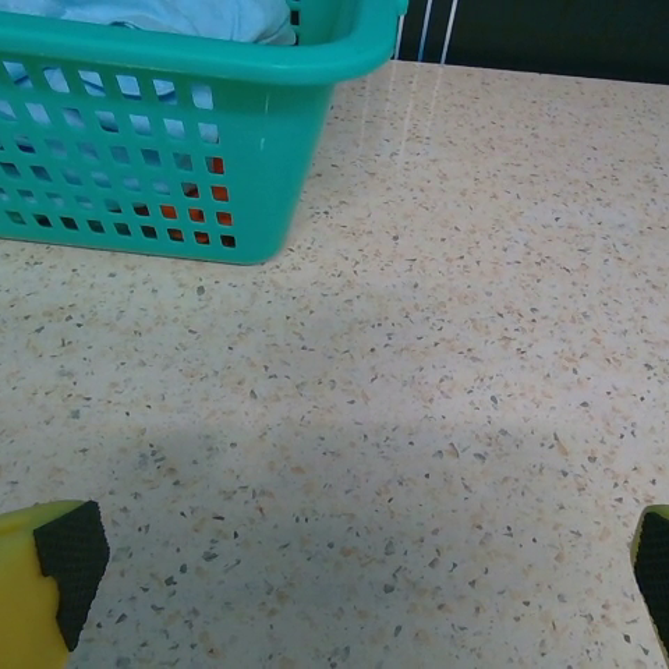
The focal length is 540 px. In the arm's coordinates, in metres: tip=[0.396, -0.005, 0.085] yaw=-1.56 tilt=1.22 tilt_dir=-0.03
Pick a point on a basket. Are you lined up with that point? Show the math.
Basket: pixel (259, 154)
Going straight down, the gripper lands at: (332, 641)
Error right in the picture ≈ -0.035 m
Error up in the picture ≈ 0.124 m
Picture right, in the arm's axes = (cos(yaw), sin(yaw)) = (cos(-1.56), sin(-1.56)) = (0.011, -1.000)
Picture up, in the arm's axes = (-sin(yaw), cos(yaw)) = (1.000, 0.011)
Move = error right · picture right + error up · picture up = -0.035 · (0.011, -1.000) + 0.124 · (1.000, 0.011) = (0.124, 0.036) m
Target = tip + move = (0.396, -0.005) + (0.124, 0.036) = (0.520, 0.031) m
Distance to move = √(0.124² + 0.036²) = 0.129 m
Lined up (within 0.02 m)? 0.129 ≥ 0.02, so no
